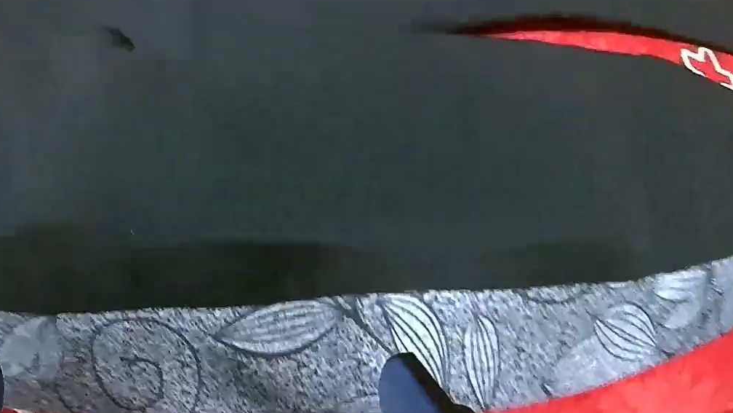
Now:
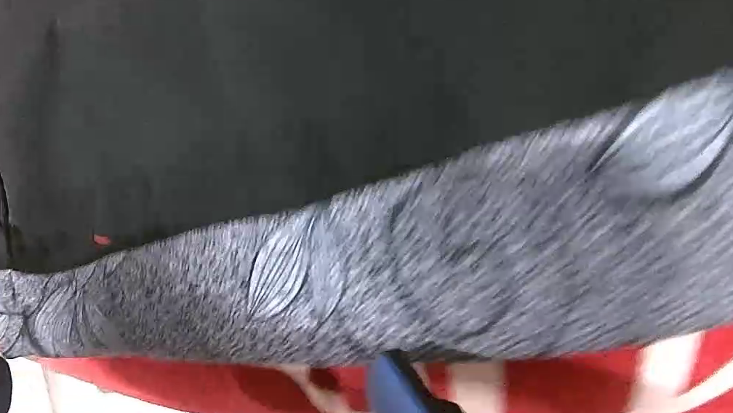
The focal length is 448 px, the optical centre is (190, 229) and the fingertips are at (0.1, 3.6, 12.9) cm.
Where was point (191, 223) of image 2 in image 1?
out of view
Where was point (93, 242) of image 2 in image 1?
out of view
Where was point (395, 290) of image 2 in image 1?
[91, 375]
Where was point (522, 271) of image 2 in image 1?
[171, 378]
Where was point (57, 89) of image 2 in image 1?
out of view
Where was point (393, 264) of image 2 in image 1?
[91, 360]
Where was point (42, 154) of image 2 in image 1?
out of view
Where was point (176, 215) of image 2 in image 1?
out of view
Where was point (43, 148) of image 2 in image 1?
out of view
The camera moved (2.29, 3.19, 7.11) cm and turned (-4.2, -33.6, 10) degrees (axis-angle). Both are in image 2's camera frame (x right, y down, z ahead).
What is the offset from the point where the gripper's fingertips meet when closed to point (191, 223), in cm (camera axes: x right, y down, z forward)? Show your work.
Match in image 1: out of view, so can't triangulate
Estimated depth ~ 16.5 cm
Right of the camera = (x - centre x) * depth / focal length = (191 - 190) * 16.5 / 448 = 0.0 cm
Down from the camera = (y - centre y) * depth / focal length = (223 - 229) * 16.5 / 448 = -0.2 cm
From the fingertips = (right, down, depth) - fingertips = (0.0, -0.2, 16.5) - (0.1, 3.6, 12.9) = (-0.1, -3.8, 3.6) cm
Between the fingers? no
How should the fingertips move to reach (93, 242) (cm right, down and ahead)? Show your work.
Match in image 1: out of view, so can't triangulate
Estimated depth ~ 20.5 cm
Right of the camera = (x - centre x) * depth / focal length = (93 - 190) * 20.5 / 448 = -4.4 cm
Down from the camera = (y - centre y) * depth / focal length = (242 - 229) * 20.5 / 448 = 0.6 cm
From the fingertips = (right, down, depth) - fingertips = (-4.4, 0.6, 20.5) - (0.1, 3.6, 12.9) = (-4.5, -3.0, 7.6) cm
Between the fingers? no
